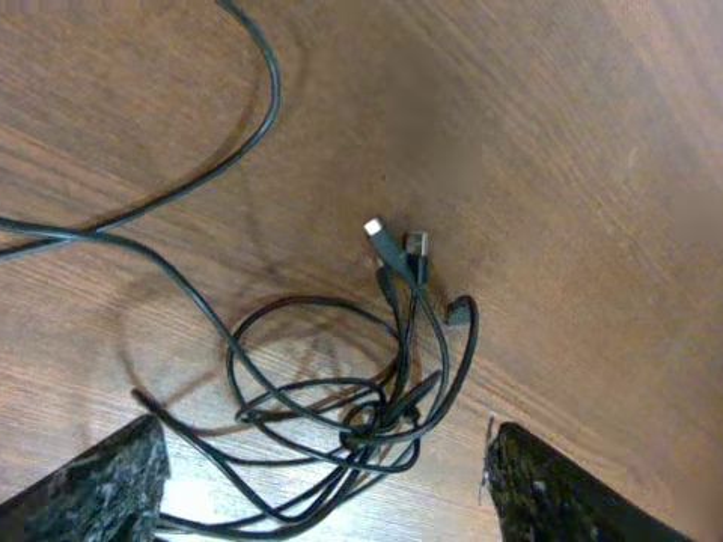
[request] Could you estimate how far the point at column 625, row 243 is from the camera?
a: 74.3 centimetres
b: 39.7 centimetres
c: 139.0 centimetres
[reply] b
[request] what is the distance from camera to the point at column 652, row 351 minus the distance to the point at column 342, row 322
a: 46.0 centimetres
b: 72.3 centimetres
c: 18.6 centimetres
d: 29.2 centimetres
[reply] c
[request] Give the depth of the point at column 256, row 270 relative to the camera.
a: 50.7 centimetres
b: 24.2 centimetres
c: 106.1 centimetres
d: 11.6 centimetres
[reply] b
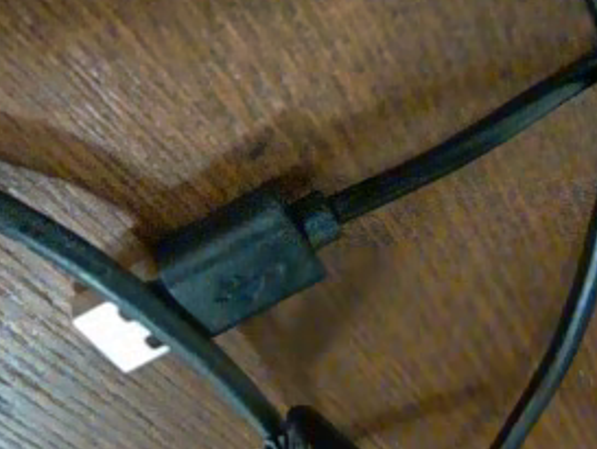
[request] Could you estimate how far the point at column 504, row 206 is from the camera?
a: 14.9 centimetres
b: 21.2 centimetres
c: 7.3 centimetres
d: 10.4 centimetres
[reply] d
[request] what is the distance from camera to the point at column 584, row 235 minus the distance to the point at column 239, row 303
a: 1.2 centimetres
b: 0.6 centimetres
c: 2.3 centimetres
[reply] c
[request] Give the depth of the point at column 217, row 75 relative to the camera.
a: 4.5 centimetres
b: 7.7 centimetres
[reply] b
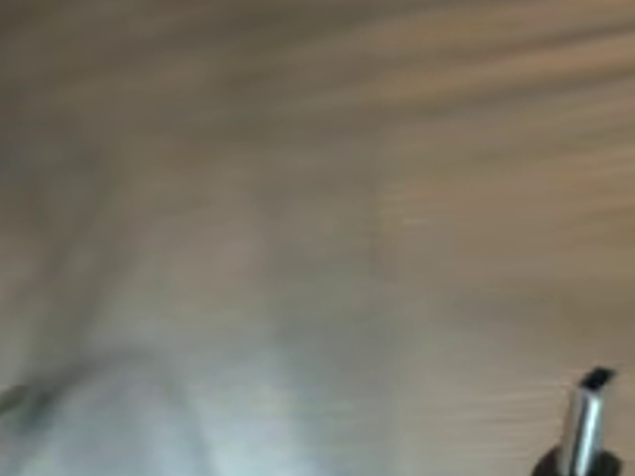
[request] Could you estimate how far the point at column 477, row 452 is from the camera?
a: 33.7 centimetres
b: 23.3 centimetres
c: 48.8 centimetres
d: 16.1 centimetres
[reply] b
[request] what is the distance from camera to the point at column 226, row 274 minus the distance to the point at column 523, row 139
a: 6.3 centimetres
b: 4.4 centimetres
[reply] b
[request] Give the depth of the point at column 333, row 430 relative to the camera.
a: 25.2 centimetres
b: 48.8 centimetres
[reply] a
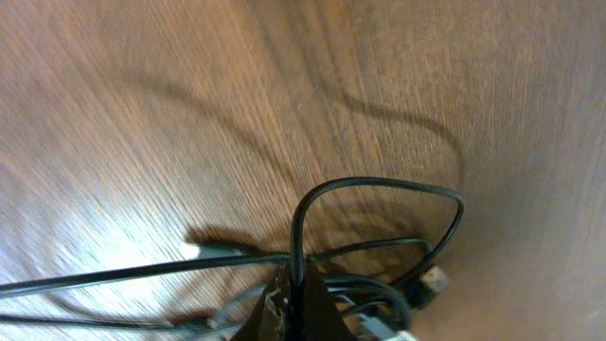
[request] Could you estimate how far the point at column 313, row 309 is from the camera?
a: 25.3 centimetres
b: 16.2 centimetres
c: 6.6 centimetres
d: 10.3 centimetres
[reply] c
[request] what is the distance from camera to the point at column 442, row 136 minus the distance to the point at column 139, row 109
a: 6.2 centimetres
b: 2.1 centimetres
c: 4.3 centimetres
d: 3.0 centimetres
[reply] c
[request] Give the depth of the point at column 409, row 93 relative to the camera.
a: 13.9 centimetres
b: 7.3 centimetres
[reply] a
